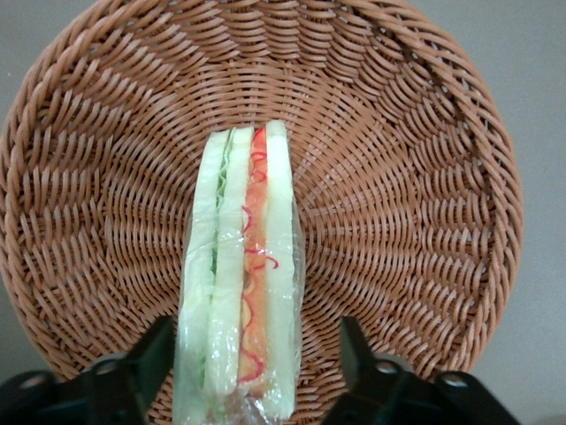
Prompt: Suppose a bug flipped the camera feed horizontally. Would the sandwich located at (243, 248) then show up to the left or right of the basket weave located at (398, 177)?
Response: right

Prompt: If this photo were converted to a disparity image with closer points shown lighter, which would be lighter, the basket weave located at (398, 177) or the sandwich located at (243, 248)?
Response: the sandwich

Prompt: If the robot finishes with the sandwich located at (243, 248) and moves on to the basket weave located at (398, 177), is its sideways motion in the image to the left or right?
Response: right

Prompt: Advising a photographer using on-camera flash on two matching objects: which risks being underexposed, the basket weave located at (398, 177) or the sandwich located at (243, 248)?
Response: the basket weave

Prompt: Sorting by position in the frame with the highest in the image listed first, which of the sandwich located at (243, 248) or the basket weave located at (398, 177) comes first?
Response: the basket weave

